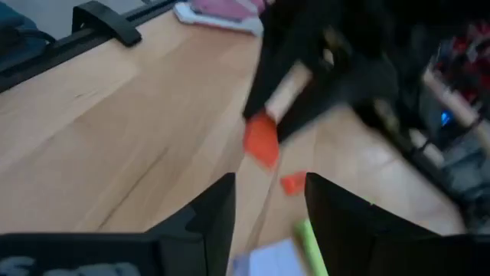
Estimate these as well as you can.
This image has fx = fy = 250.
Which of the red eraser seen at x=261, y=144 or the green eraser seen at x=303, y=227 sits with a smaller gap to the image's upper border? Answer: the red eraser
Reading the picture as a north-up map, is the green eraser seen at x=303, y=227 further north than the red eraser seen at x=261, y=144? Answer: no
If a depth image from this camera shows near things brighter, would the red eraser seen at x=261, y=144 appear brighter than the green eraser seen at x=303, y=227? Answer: yes
